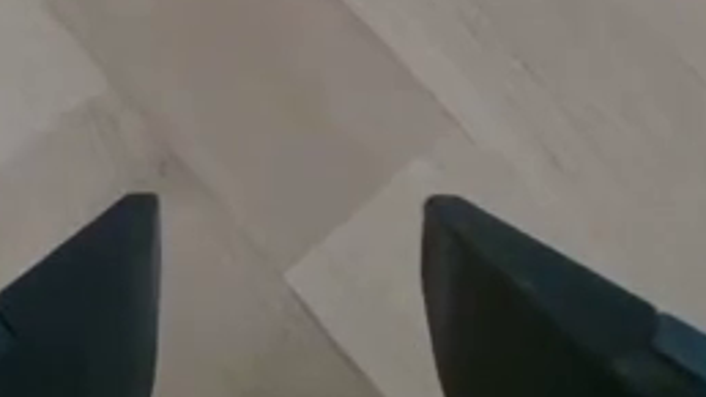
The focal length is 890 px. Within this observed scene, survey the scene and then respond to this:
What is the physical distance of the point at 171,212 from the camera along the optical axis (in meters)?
0.166

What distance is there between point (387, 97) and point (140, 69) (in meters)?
0.051

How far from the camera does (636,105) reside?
203mm

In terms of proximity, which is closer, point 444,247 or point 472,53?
point 444,247

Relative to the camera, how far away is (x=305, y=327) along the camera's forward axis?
0.175 meters

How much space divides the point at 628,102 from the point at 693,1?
3.2cm

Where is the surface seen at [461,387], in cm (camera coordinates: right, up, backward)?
(1.1, -2.0, -9.8)

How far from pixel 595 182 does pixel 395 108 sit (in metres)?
0.046

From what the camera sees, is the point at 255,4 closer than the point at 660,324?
No

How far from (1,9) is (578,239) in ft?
0.412

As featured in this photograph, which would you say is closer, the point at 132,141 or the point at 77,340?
the point at 77,340

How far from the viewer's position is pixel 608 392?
0.230ft

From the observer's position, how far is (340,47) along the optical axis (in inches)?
7.19

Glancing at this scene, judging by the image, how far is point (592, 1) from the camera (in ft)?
0.670

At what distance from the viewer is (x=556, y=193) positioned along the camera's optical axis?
0.191m

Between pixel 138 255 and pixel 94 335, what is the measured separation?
0.70 inches

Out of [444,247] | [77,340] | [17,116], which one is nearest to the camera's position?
[77,340]

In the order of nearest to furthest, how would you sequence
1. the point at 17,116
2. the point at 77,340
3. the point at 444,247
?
the point at 77,340, the point at 444,247, the point at 17,116

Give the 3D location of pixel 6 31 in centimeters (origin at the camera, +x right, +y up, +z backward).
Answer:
(-6.8, 3.3, -16.4)

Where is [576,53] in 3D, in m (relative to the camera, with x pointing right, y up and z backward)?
(0.048, 0.032, -0.200)

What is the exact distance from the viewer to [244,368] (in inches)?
6.70

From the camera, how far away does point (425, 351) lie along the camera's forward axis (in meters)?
0.178

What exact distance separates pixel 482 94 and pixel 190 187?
0.066m
